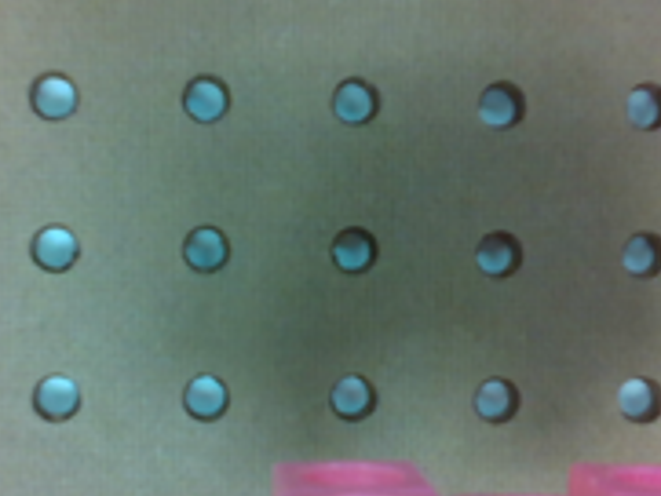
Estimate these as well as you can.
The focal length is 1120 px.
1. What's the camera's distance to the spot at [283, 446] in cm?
19.1cm
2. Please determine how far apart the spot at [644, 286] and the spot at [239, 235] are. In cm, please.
7.1cm
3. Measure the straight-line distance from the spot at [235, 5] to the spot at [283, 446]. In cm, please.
7.5cm
